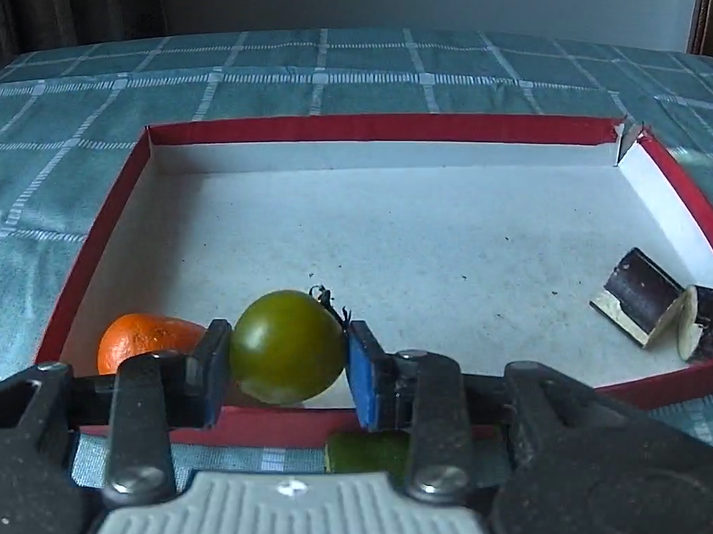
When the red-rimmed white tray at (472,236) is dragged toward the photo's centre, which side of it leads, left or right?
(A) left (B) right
A
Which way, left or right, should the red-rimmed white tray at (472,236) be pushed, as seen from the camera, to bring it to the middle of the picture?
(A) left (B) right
A
